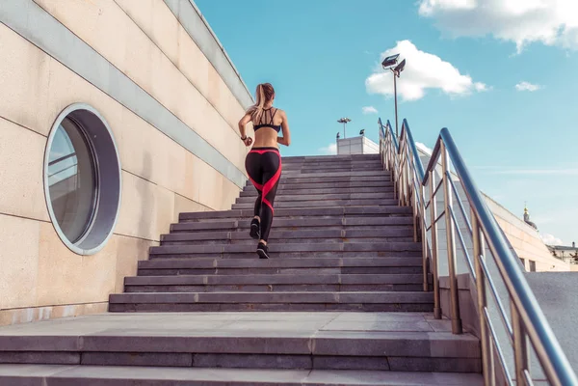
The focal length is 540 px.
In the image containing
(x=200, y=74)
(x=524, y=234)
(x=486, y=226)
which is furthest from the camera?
(x=524, y=234)

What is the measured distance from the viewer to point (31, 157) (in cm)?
458

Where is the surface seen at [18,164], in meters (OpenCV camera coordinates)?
(-2.20, -0.23, 4.44)

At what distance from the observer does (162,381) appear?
294 cm

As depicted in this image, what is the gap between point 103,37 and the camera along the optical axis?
5.92m

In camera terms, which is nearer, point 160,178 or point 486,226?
point 486,226

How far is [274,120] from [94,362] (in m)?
3.76

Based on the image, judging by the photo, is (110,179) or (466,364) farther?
(110,179)

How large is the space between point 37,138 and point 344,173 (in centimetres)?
710

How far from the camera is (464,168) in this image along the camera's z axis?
10.0 feet

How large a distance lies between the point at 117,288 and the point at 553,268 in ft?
68.0

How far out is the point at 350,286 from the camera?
223 inches

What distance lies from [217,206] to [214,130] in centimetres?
139

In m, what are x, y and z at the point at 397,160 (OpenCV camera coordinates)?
(1.76, -0.53, 8.87)

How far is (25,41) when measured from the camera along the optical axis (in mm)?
4602

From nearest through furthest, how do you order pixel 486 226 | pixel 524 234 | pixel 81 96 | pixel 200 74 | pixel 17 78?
pixel 486 226, pixel 17 78, pixel 81 96, pixel 200 74, pixel 524 234

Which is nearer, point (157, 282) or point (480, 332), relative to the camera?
point (480, 332)

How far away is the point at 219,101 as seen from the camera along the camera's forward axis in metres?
10.3

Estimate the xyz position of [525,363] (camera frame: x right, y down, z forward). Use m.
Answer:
(0.84, 0.60, 1.94)

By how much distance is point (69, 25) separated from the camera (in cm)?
527

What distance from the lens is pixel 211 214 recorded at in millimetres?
8031

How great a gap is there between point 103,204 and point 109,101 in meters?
1.12

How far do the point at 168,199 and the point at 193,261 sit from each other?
1.59m
